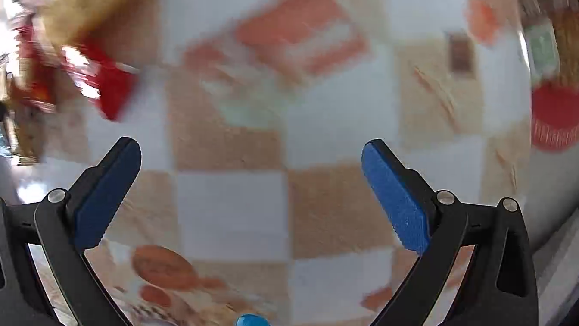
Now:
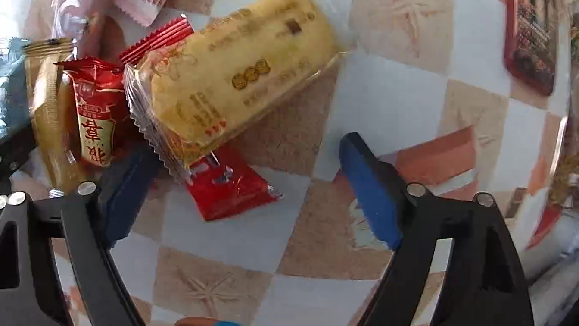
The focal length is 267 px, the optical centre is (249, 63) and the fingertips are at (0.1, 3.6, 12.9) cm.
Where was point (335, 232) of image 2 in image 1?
[203, 103]
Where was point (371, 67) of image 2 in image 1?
out of view
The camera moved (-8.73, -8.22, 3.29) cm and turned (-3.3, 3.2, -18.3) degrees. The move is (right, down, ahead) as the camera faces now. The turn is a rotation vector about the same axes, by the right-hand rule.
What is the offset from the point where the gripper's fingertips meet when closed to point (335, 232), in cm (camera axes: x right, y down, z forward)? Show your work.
Match in image 1: (203, 103)
Lens distortion: too large to triangulate
Estimated depth ≈ 11.9 cm
Right of the camera ≈ 4.7 cm
Down from the camera ≈ 9.2 cm
Offset = (right, down, depth) - fingertips = (4.7, 9.2, 11.9) - (0.1, 3.6, 12.9) = (4.6, 5.6, -1.0) cm
Is that point where the fingertips would close? no
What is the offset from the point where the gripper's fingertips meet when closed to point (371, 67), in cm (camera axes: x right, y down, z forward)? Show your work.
Match in image 1: out of view, so can't triangulate
Estimated depth ≈ 12.3 cm
Right of the camera ≈ 6.1 cm
Down from the camera ≈ 0.2 cm
Offset = (right, down, depth) - fingertips = (6.1, 0.2, 12.3) - (0.1, 3.6, 12.9) = (6.0, -3.4, -0.6) cm
Is that point where the fingertips would close? no
